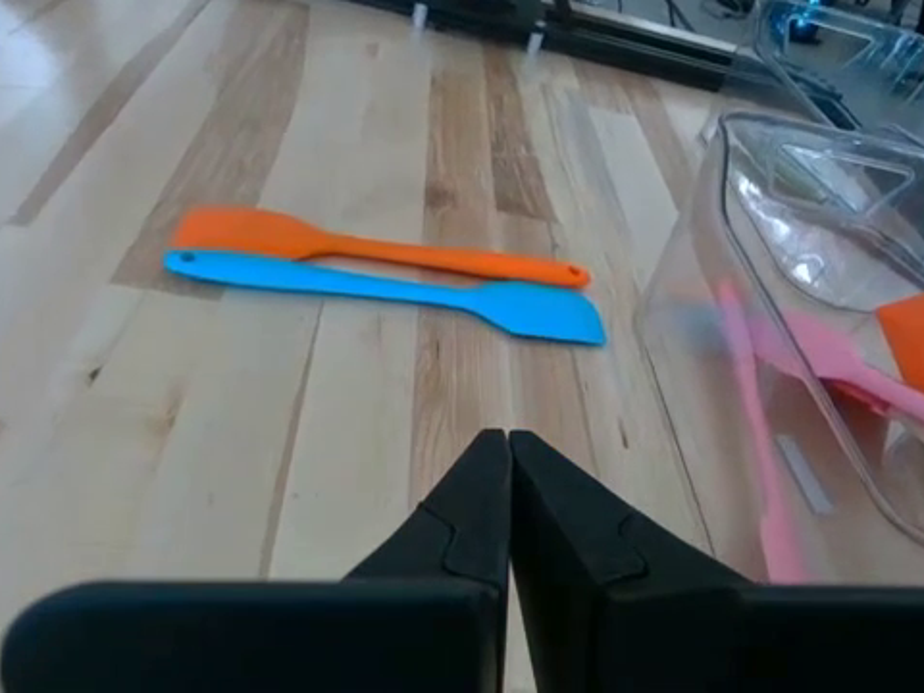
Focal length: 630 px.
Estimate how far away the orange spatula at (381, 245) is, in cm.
32.4
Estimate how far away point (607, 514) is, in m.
0.071
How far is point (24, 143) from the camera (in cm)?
31.8
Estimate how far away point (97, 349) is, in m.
0.243
